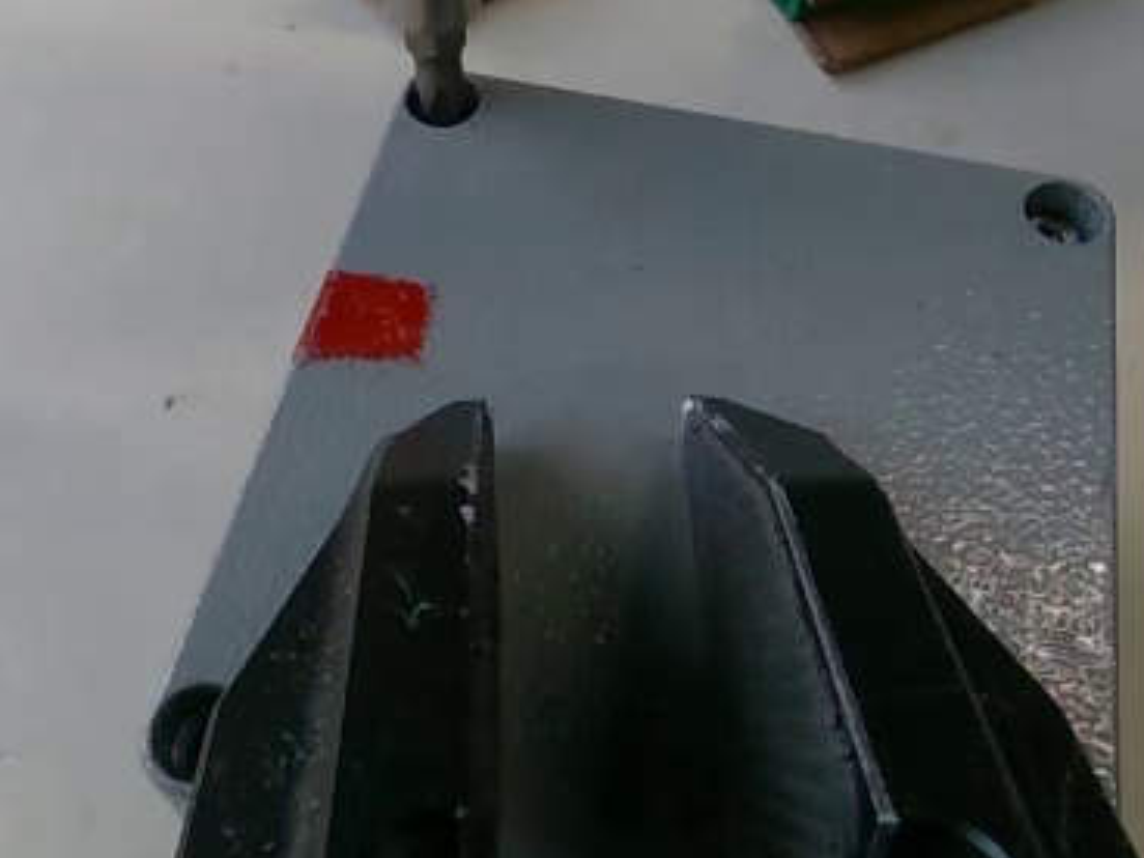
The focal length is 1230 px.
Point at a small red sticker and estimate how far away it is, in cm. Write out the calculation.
Pixel: (368, 315)
Edges: (312, 315), (427, 326)
Span in the image = sqrt((427 - 312)^2 + (326 - 315)^2) = 116 px
True span ≈ 1.1 cm
Distance from the camera = focal length * true span / span in the image = 1230 * 1.1 / 116 = 11.7 cm
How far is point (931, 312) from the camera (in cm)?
11.3
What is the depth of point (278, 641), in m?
0.072
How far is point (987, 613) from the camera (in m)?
0.092
